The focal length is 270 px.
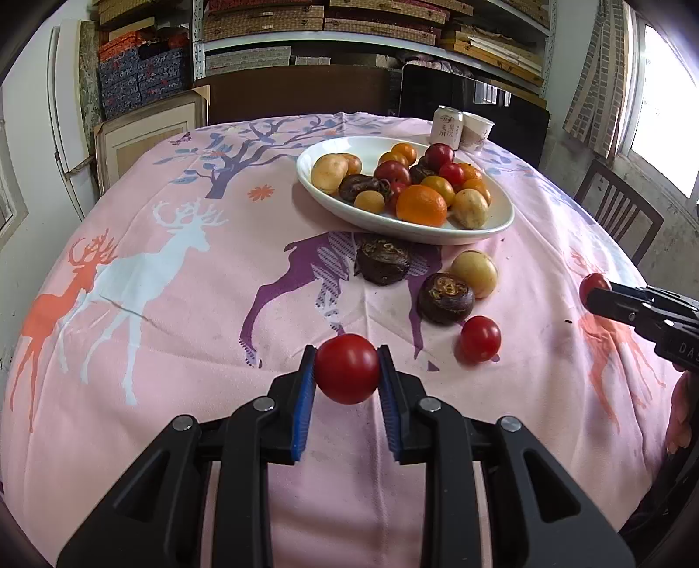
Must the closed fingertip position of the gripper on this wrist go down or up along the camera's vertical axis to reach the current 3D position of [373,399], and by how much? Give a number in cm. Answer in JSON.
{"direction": "down", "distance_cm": 2.9}

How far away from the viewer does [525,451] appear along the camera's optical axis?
5.0 centimetres

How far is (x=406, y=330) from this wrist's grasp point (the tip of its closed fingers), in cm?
6.5

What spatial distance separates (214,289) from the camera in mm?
189

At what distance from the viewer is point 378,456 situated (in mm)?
120

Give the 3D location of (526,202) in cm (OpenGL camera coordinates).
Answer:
(29.2, 13.8, -34.7)

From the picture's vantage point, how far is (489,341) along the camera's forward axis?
15.0 cm

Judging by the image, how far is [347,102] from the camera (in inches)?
40.26

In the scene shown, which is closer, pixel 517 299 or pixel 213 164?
pixel 517 299

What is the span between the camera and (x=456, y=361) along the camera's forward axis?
0.163 m

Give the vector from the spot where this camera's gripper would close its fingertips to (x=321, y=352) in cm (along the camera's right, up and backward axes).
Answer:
(-1.0, 0.8, 2.0)

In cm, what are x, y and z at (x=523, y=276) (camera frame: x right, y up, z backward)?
(18.0, 1.1, -23.0)

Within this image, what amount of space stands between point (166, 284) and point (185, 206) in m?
0.131

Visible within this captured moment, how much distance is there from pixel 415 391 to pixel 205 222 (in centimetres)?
25.6

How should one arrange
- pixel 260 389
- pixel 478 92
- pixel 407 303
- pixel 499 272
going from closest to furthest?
pixel 260 389, pixel 407 303, pixel 499 272, pixel 478 92

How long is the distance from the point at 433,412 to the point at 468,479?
0.089ft

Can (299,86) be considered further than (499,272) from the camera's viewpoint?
Yes

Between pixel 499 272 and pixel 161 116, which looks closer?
pixel 499 272

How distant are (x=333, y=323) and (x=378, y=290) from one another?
0.150 feet

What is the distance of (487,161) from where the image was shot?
0.457 m

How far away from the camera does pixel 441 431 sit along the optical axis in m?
0.065

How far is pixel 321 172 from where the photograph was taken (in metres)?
0.247

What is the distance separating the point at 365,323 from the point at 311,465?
0.099 meters

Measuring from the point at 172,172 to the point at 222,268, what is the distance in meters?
0.279

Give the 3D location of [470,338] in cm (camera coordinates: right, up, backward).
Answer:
(7.8, -3.2, -15.4)

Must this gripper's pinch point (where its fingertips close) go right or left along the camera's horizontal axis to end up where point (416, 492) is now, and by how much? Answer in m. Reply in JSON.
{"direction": "right", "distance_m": 0.036}

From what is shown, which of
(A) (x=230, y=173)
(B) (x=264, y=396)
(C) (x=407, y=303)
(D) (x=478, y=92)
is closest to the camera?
(B) (x=264, y=396)
